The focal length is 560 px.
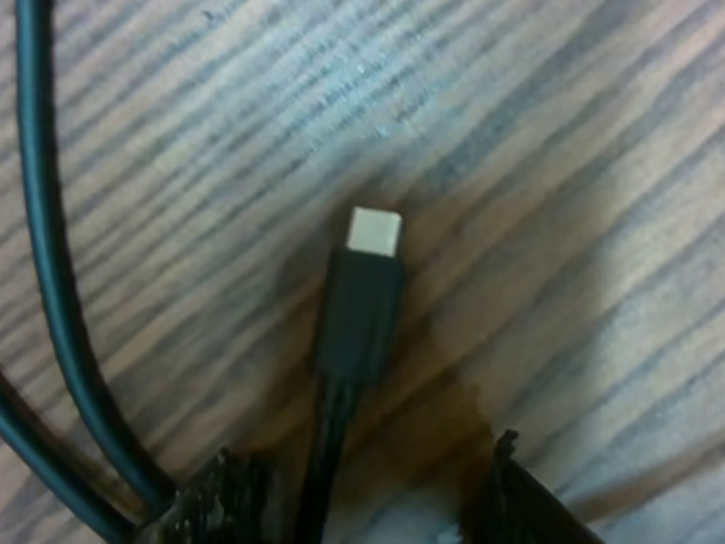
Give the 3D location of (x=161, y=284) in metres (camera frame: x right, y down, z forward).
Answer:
(-0.034, 0.002, 0.096)

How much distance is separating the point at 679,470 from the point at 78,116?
4.66 inches

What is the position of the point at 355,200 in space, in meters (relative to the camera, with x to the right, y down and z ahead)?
(-0.001, -0.012, 0.093)

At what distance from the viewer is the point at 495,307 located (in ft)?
0.31

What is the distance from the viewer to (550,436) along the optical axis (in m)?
0.10

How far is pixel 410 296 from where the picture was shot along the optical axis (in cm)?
9.4

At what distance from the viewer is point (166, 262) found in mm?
95

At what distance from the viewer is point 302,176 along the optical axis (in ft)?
0.30

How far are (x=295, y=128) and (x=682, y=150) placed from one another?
0.06 m

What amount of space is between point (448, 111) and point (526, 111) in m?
0.01

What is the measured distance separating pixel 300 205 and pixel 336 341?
0.02 metres

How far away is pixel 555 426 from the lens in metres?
0.10

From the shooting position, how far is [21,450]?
0.10m

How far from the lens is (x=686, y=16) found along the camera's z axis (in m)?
0.09

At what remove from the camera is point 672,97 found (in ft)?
0.29

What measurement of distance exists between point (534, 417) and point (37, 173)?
0.303ft

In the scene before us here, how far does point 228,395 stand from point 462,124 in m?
0.06

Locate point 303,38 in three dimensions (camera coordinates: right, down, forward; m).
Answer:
(-0.009, -0.038, 0.090)
